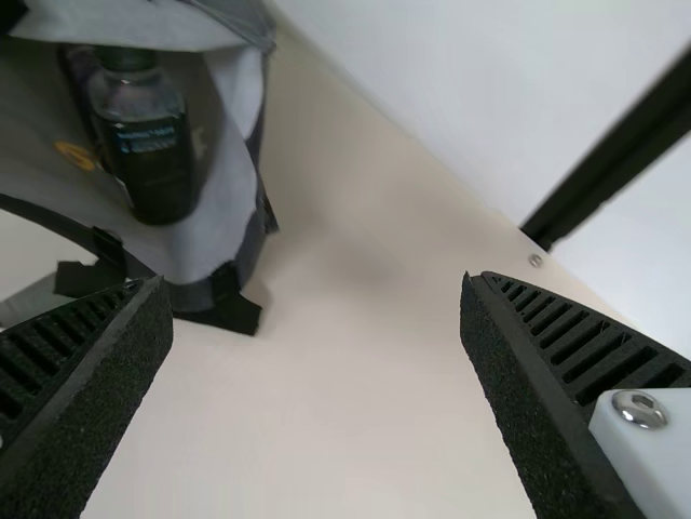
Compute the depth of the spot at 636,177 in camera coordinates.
33.2 cm
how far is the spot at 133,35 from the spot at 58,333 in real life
23.8 cm
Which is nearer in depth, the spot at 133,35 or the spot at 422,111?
the spot at 133,35
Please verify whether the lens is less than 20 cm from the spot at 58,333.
yes
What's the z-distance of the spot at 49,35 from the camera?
24.2 cm
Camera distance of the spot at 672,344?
39.9 cm
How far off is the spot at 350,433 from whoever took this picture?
34.5 cm
